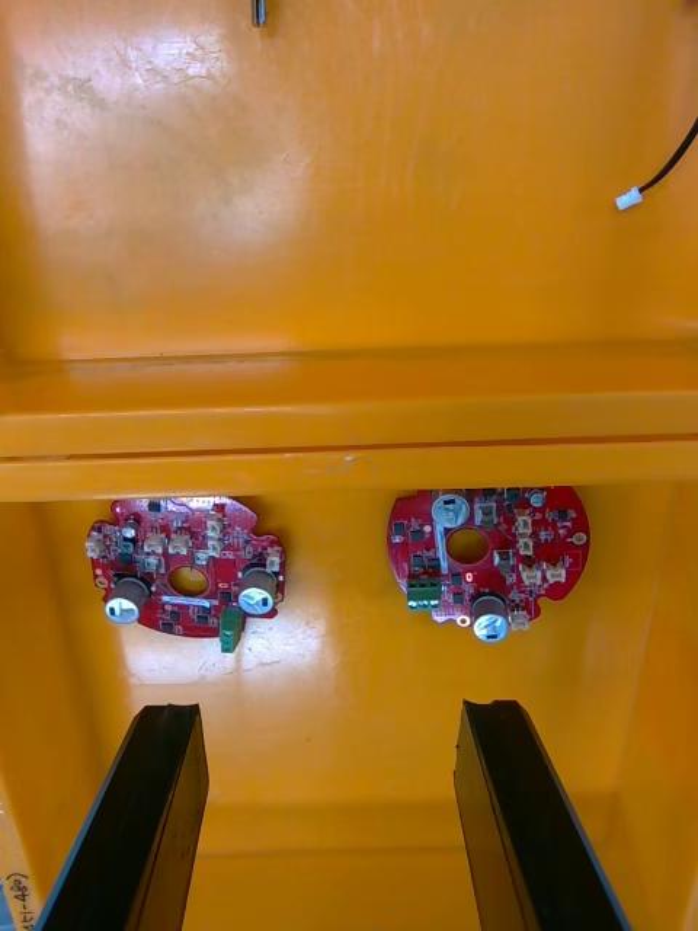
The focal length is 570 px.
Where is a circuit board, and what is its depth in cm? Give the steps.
Location: (522, 547)
Edge pixels: (392, 562), (586, 556)
Apparent size = √((586 − 392)² + (562 − 556)²) = 194 px
Physical size ≈ 8.9 cm
Distance from the camera = focal length × physical size ÷ apparent size = 570 × 8.9 ÷ 194 = 26.1 cm
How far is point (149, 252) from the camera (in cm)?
22.9
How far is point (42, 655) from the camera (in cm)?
27.8
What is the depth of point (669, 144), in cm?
21.6
